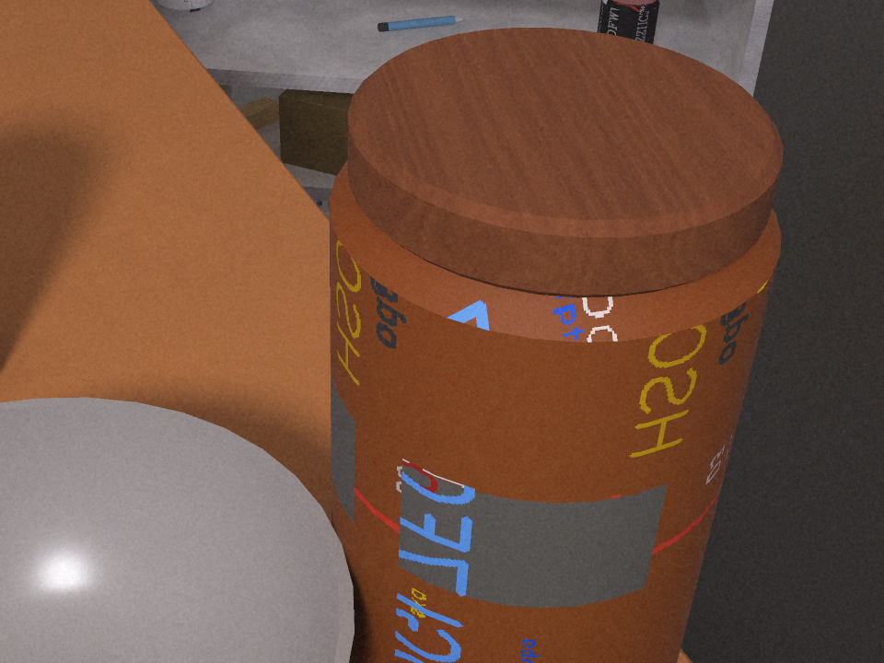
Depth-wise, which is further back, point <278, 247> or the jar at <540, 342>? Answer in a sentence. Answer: As for point <278, 247> and the jar at <540, 342>, the farther away is point <278, 247>.
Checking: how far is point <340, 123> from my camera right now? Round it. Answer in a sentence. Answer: Along the camera's viewing axis, point <340, 123> is 55 inches out.
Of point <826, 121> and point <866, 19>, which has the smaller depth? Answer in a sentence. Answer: In the depth comparison of point <826, 121> and point <866, 19>, the closer one is point <826, 121>.
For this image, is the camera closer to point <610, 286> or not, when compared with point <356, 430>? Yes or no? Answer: Yes
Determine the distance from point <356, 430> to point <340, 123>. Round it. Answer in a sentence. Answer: The real-world distance between point <356, 430> and point <340, 123> is approximately 46 inches.
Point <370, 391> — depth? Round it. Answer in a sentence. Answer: In this image, the depth of point <370, 391> is roughly 9 inches.
